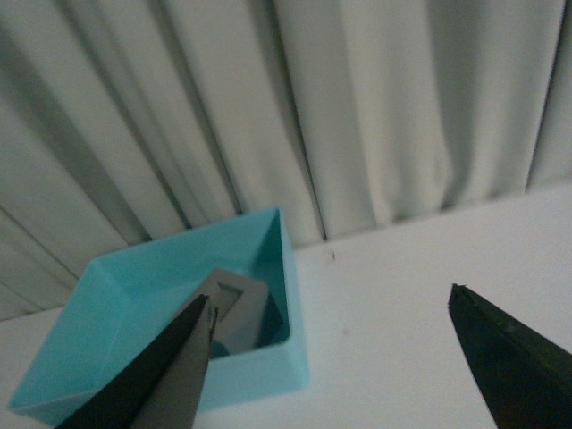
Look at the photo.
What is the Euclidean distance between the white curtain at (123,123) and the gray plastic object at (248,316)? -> 28.2 centimeters
